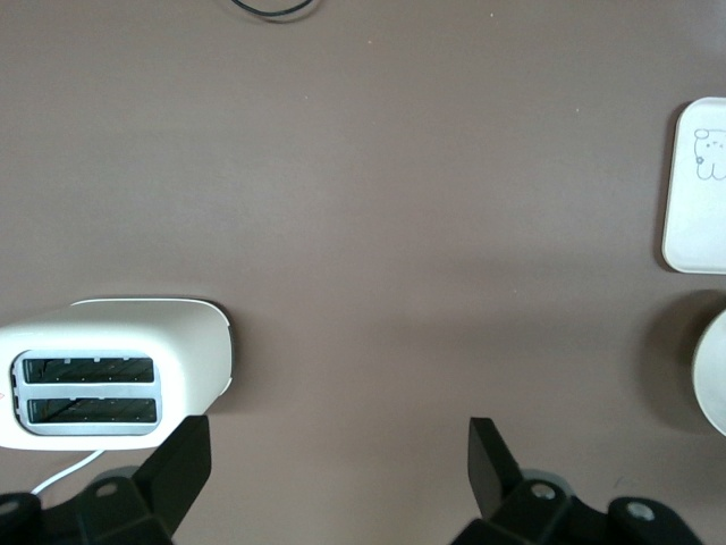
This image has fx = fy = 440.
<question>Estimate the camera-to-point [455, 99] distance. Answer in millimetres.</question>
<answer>555</answer>
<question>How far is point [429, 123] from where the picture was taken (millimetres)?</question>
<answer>558</answer>
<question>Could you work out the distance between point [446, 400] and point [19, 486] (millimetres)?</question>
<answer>601</answer>
